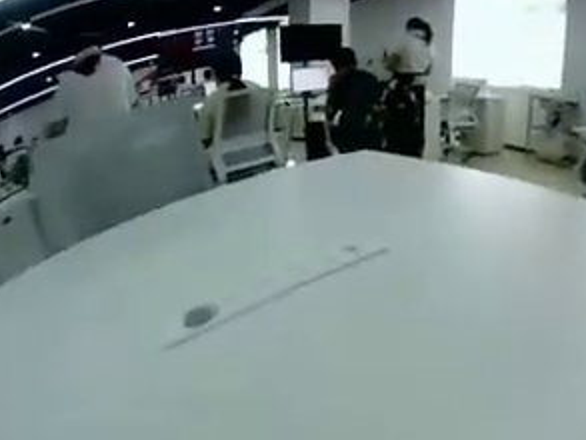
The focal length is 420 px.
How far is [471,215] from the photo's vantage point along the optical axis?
24.95 inches

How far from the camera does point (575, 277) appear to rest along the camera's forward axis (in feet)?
1.359

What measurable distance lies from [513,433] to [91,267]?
0.711 meters

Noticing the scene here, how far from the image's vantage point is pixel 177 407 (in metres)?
0.334

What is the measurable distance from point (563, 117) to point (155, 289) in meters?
4.469

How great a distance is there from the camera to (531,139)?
4.225 metres

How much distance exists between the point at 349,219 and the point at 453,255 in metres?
0.211

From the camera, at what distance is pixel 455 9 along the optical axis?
5.002 metres

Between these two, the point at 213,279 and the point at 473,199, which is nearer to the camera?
the point at 213,279

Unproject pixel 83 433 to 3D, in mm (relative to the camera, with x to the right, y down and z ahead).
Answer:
(-209, 169, 324)

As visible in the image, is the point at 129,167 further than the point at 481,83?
No

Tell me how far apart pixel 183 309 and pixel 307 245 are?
7.85 inches

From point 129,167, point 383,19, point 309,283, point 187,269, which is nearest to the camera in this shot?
point 309,283

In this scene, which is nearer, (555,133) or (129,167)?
(129,167)

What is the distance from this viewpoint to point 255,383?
345 mm

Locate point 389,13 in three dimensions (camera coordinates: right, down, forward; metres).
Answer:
(1.188, -3.282, 6.000)

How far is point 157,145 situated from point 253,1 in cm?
631.7

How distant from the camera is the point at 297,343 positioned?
38.8 cm

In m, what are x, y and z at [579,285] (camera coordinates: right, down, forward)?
(0.318, 0.062, 0.395)

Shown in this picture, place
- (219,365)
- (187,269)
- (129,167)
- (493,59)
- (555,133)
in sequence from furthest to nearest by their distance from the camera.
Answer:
(493,59) > (555,133) > (129,167) > (187,269) > (219,365)

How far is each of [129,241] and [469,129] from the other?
14.077ft

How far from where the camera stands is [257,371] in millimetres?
360

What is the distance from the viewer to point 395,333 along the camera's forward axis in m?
0.374
